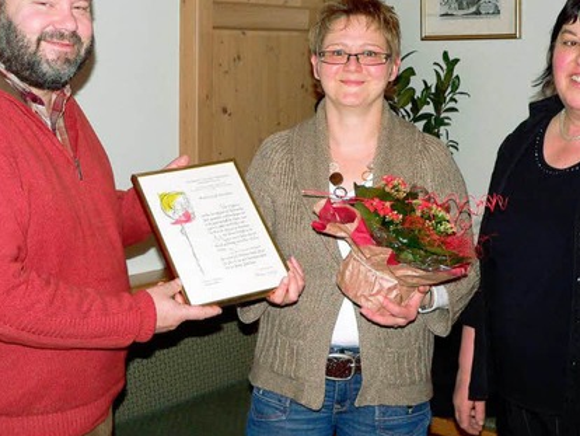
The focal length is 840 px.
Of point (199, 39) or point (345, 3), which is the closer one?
point (345, 3)

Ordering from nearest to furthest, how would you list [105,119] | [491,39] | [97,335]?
[97,335] < [105,119] < [491,39]

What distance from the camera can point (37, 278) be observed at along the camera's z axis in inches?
70.0

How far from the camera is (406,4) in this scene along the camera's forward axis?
185 inches

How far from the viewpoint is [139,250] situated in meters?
3.67

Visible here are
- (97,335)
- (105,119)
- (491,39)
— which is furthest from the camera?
(491,39)

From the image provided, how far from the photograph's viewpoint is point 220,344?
3.63 m

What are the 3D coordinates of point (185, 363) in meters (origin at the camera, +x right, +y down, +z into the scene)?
(-0.43, 0.60, 3.49)

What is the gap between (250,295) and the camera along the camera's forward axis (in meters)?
2.03

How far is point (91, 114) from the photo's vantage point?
3442mm

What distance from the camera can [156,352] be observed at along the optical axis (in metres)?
3.38

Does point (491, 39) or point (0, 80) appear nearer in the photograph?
point (0, 80)

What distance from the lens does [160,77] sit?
3705 mm

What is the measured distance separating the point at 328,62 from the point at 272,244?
50 cm

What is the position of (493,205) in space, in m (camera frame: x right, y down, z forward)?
(0.50, -0.03, 2.08)

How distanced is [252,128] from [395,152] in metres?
2.01

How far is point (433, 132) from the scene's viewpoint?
4492 millimetres

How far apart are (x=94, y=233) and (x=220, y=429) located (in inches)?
60.6

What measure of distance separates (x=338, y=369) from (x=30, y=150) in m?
0.89

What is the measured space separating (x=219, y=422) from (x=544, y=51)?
2432 mm

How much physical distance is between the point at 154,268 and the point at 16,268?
2.05m

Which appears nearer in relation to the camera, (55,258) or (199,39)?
(55,258)

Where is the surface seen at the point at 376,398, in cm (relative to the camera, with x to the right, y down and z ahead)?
(21, 44, 206)
